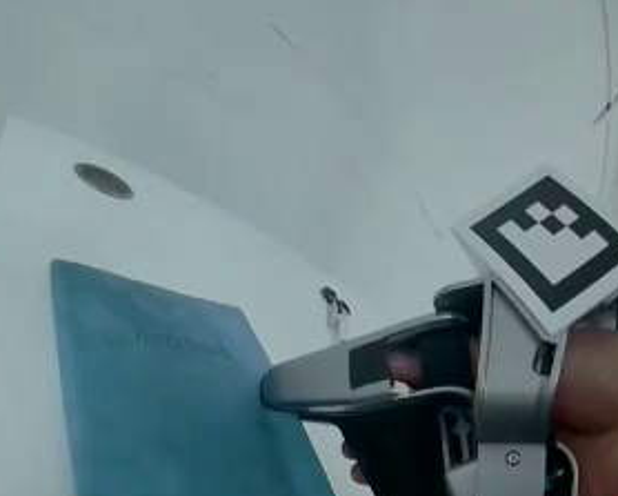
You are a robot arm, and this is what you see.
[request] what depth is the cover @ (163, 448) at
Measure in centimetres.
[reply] approx. 10.3 centimetres
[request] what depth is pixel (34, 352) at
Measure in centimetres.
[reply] approx. 10.6 centimetres
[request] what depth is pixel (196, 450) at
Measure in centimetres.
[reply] approx. 11.2 centimetres
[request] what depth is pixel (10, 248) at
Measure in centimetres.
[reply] approx. 14.3 centimetres
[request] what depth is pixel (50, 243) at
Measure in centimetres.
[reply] approx. 17.4 centimetres
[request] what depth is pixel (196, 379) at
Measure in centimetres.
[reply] approx. 13.8 centimetres
